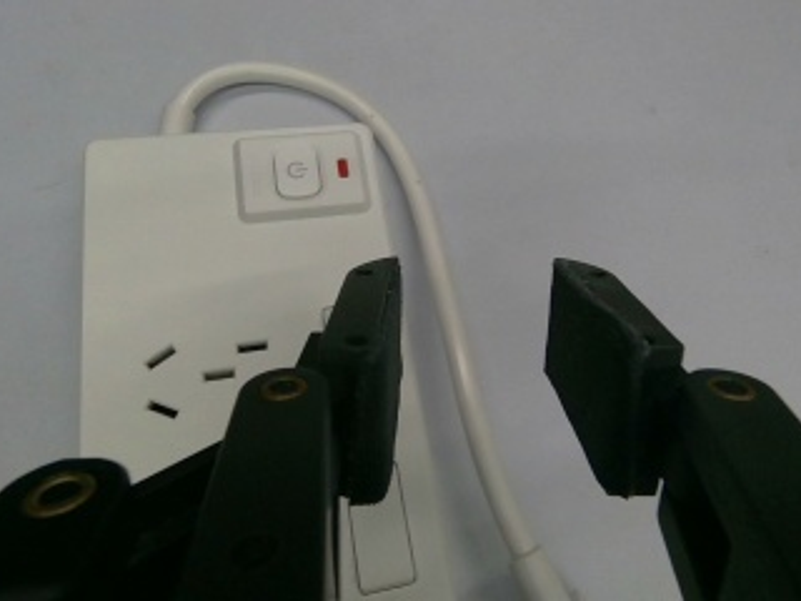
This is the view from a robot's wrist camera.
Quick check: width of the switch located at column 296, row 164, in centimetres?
1.3 centimetres
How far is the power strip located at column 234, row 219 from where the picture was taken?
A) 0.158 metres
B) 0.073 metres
A)
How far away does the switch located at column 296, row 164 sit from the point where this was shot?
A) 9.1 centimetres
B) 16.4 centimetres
B)
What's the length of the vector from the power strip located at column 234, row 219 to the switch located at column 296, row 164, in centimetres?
2.5 centimetres
